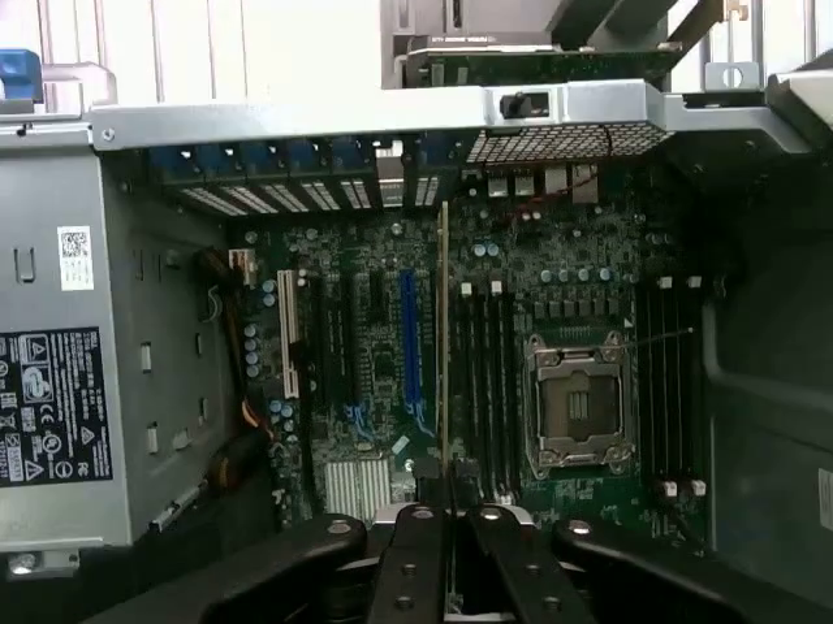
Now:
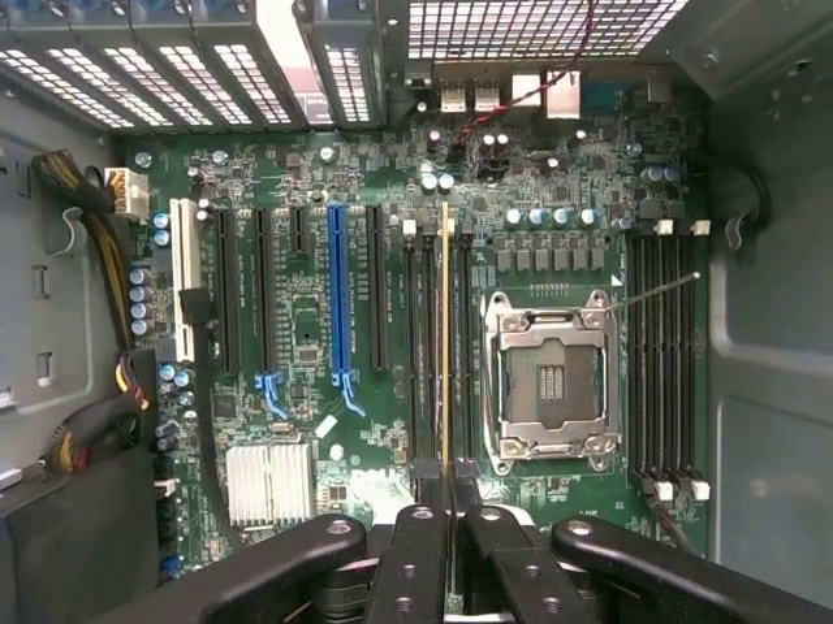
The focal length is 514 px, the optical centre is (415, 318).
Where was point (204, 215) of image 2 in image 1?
[303, 281]
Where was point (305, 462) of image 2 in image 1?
[385, 473]
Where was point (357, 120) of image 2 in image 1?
[422, 204]
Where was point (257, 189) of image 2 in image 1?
[341, 258]
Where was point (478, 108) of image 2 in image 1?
[517, 193]
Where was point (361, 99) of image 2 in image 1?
[431, 195]
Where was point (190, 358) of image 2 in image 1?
[295, 395]
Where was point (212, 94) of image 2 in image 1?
[321, 198]
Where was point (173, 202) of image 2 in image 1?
[280, 272]
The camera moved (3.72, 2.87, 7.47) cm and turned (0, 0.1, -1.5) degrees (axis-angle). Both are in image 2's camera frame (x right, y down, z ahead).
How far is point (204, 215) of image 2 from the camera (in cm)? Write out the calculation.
Match in image 1: (303, 281)
Lens distortion: small
With the camera's turn undone = (303, 281) rotated by (0, -0.1, 1.5) degrees = (303, 278)
Shift in x = 303 − 204 = 99 px
Pixels from centre = 303 − 415 = -112 px
Depth = (focal length × move right − pixels from centre × move ahead) / shift = (514 × 3.72 − (-112) × 7.47) / 99 = (1912.08 − (-836.64)) / 99 = 2748.72 / 99 = 27.8 cm
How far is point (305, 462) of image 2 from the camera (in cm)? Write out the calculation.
Match in image 1: (385, 473)
Lens distortion: small
With the camera's turn undone = (385, 473) rotated by (0, -0.1, 1.5) degrees = (380, 472)
Shift in x = 380 − 305 = 75 px
Pixels from centre = 380 − 415 = -35 px
Depth = (focal length × move right − pixels from centre × move ahead) / shift = (514 × 3.72 − (-35) × 7.47) / 75 = (1912.08 − (-261.45)) / 75 = 2173.53 / 75 = 29.0 cm
